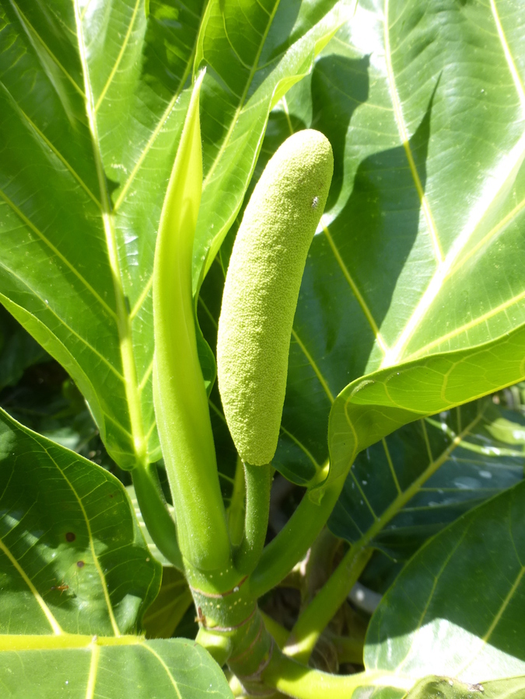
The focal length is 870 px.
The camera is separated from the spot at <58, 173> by 46.3 cm.
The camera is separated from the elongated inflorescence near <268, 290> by 34.9 cm.
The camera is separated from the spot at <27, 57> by 45.8 cm.
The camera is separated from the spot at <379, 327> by 44.8 cm.
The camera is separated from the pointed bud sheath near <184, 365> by 38.3 cm.
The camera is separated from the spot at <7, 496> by 41.0 cm.
